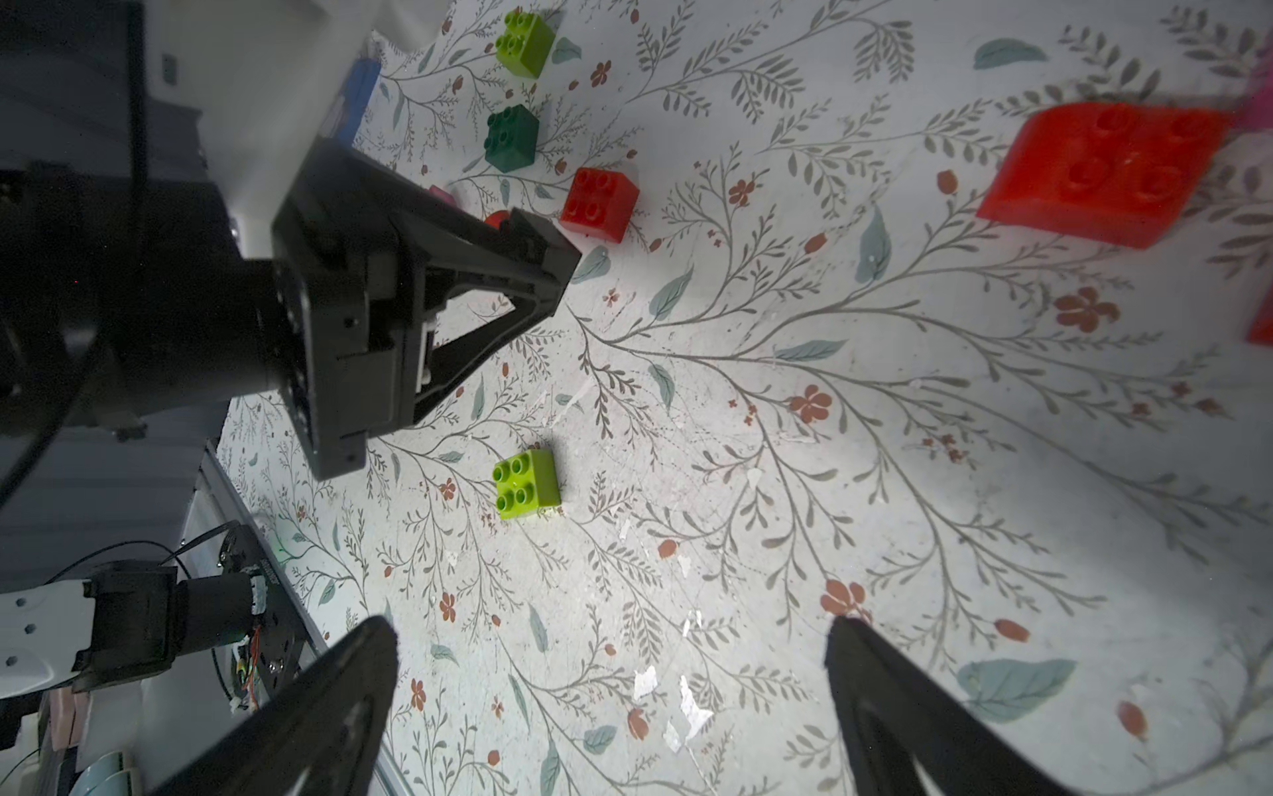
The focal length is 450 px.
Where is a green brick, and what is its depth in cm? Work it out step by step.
Position in the image: (524, 476)
Opposite edges: (497, 491), (555, 474)
Apparent span = sqrt((555 - 497)**2 + (491 - 474)**2) = 60 px
Physical span ~ 3.6 cm
Depth = focal length * physical span / apparent span = 450 * 3.6 / 60 = 27.0 cm
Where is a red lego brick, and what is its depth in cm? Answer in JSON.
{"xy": [1102, 170], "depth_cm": 13.7}
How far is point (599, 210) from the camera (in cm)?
25.5
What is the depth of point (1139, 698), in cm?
13.3
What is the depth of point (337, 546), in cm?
40.0
